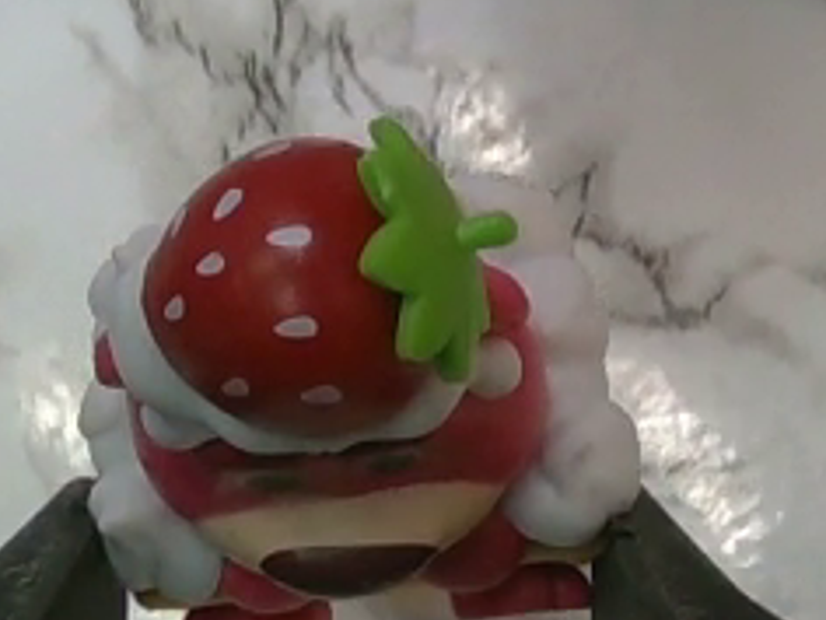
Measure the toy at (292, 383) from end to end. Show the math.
Physical size ≈ 4.8 cm
Opposite edges: (83, 406), (605, 350)
Apparent size = √((605 − 83)² + (406 − 350)²) = 525 px
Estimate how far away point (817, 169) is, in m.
0.213
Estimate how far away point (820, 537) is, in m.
0.201
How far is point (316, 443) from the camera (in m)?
0.098
